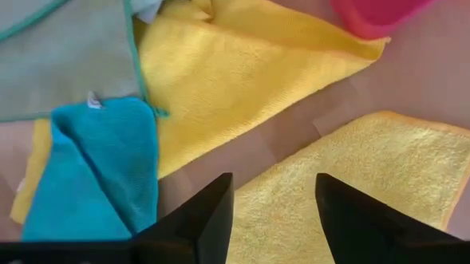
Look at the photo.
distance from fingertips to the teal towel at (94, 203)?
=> Looks like 27.3 centimeters.
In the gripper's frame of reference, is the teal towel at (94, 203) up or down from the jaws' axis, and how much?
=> Go 11.6 centimeters down.
